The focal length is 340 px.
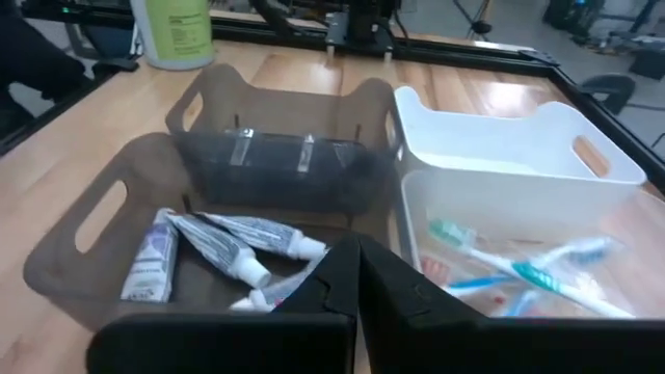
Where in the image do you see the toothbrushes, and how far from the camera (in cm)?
(521, 267), 24.4 cm

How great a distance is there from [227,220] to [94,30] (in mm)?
665

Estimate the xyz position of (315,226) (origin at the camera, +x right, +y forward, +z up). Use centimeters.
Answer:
(-1.3, 30.7, -3.4)

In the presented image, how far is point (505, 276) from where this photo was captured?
0.811 ft

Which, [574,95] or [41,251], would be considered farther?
[574,95]

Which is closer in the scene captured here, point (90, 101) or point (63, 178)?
point (63, 178)

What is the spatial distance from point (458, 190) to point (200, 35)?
46.1 centimetres

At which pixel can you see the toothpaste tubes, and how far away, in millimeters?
[234,244], 252 millimeters

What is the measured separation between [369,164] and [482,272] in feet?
0.39

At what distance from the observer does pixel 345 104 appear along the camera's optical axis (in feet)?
1.27

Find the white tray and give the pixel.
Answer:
[510, 156]

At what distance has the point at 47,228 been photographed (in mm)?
284

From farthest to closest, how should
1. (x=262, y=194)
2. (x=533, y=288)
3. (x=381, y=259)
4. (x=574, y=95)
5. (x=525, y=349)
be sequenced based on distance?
1. (x=574, y=95)
2. (x=262, y=194)
3. (x=533, y=288)
4. (x=381, y=259)
5. (x=525, y=349)

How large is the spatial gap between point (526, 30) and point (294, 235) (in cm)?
509.3

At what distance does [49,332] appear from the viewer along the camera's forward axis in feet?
0.72

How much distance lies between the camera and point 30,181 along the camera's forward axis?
0.32 metres

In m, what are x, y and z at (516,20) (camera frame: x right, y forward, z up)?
(2.581, 4.575, 2.336)

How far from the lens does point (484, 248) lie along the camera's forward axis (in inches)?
12.01

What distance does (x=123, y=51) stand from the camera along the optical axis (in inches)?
25.87

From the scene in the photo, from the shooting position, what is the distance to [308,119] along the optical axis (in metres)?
0.40

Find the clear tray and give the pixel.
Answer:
(456, 208)
